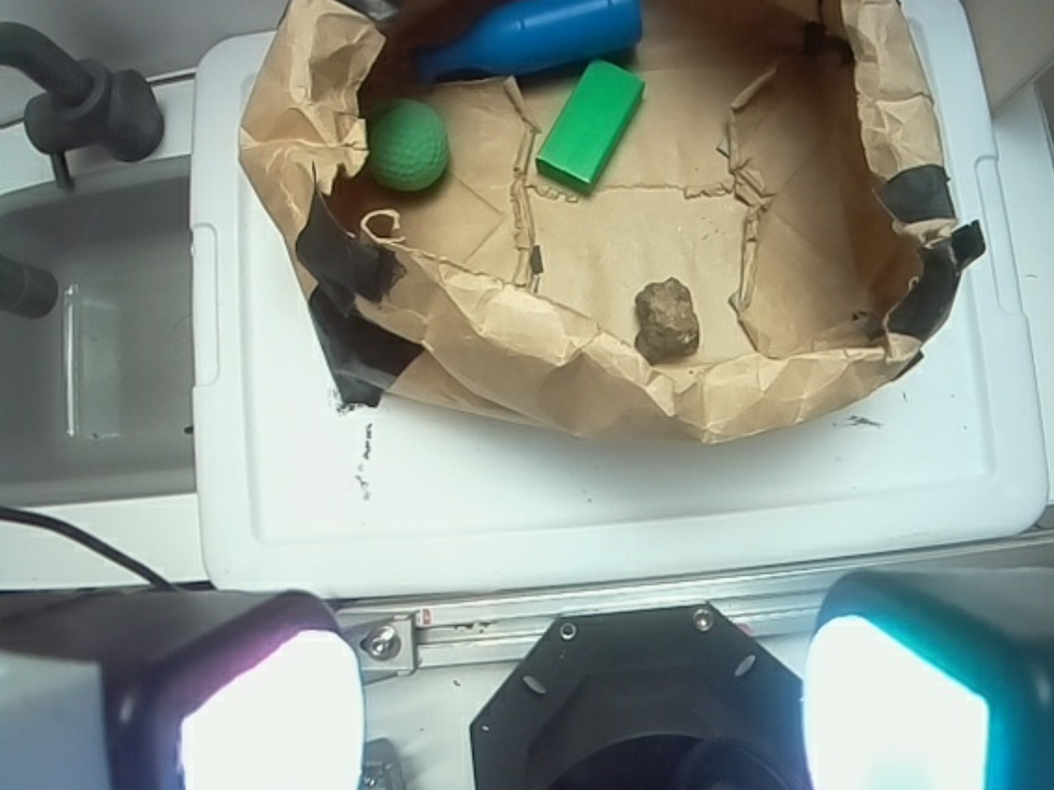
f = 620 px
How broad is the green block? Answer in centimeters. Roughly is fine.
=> Close to 3 cm.
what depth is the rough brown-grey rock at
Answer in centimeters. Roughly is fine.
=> The depth is 27 cm.
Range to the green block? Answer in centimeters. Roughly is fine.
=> Looks like 29 cm.
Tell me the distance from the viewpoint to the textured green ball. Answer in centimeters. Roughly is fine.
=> 28 cm or so.
